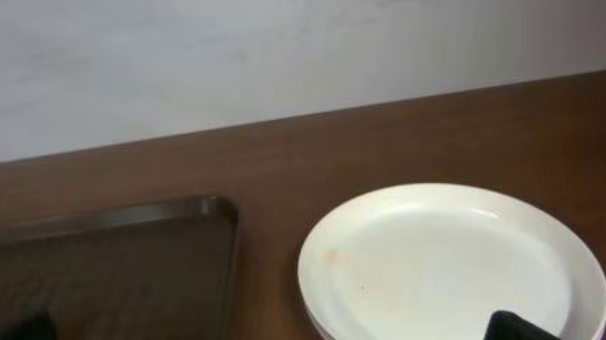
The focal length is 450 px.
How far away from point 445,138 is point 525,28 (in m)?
0.20

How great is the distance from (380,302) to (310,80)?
36.7cm

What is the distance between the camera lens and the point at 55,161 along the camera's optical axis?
0.62 metres

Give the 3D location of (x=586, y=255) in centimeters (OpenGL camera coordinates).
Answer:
(17.5, -5.3, -29.1)

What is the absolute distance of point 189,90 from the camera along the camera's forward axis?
0.61m

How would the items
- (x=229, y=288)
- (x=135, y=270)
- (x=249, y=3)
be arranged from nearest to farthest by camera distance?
(x=229, y=288) → (x=135, y=270) → (x=249, y=3)

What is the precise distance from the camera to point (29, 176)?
1.943 feet

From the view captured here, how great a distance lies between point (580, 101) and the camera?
537 mm

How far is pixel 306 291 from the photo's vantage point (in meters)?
0.30

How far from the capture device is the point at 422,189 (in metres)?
0.38

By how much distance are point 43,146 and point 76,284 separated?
35.8cm

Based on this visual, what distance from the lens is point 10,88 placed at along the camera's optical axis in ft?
1.97

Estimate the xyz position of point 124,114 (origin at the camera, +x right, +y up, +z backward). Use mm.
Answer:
(-257, 79, -624)

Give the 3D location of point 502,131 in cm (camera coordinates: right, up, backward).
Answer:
(21.5, 4.2, -50.3)

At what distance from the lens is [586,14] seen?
56.9 centimetres

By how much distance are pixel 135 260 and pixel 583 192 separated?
15.45 inches

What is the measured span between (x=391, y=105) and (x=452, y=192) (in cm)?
25.7

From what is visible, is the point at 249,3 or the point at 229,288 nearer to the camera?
the point at 229,288

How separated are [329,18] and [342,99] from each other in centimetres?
11.1

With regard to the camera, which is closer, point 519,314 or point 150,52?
point 519,314

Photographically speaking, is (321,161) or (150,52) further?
(150,52)

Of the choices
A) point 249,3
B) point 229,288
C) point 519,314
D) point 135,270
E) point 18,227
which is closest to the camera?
point 519,314

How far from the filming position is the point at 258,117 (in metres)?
0.63
